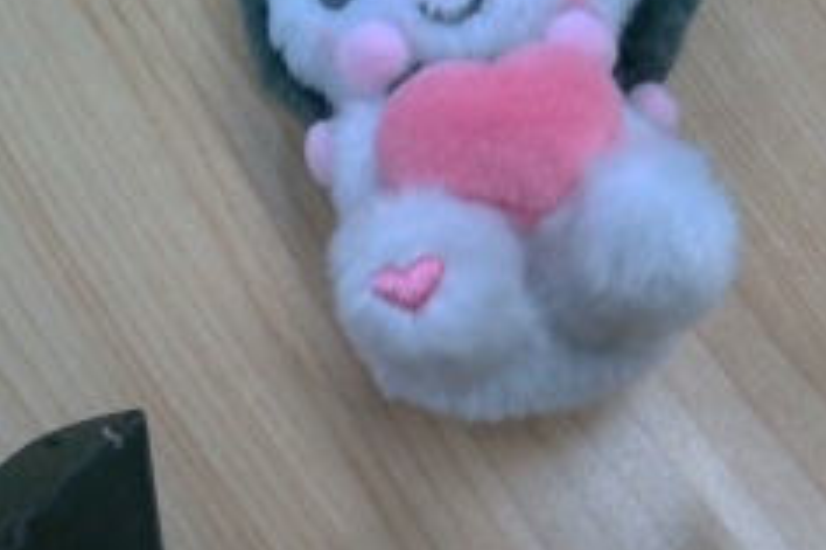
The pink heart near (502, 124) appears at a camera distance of 91 millimeters.
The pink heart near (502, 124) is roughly 27 millimeters across.
